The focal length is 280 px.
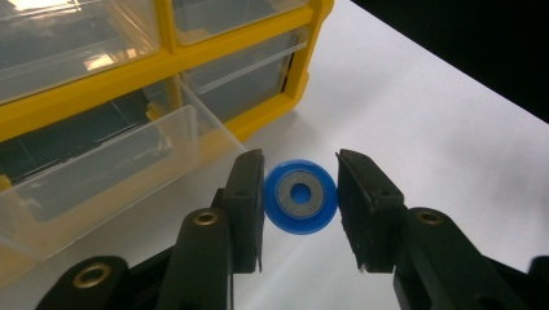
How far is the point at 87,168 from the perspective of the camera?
14.4 centimetres

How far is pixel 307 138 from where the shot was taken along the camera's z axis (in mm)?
297

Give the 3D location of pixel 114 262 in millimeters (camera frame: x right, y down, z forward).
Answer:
(-33, 22, 58)

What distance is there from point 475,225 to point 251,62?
0.26m

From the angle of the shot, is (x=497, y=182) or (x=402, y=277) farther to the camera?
(x=497, y=182)

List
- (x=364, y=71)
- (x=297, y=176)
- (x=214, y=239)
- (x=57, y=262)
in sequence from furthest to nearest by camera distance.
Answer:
(x=364, y=71) > (x=57, y=262) > (x=297, y=176) > (x=214, y=239)

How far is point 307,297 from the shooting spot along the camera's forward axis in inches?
8.31

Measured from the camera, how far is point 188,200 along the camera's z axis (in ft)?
0.77

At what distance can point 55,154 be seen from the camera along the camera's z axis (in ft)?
0.71

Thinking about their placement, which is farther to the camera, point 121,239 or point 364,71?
point 364,71

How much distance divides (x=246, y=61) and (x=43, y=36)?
0.11 m

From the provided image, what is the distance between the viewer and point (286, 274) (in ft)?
0.71

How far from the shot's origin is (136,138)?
0.15 meters

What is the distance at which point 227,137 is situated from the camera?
6.41 inches

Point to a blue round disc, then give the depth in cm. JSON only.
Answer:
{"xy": [299, 196], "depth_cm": 9.4}

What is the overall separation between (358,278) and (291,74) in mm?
192

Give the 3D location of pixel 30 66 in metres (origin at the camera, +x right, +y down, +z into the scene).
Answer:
(-0.107, -0.039, 0.122)

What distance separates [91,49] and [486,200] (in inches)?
14.31

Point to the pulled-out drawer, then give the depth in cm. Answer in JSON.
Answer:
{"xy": [97, 168], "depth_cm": 15.0}
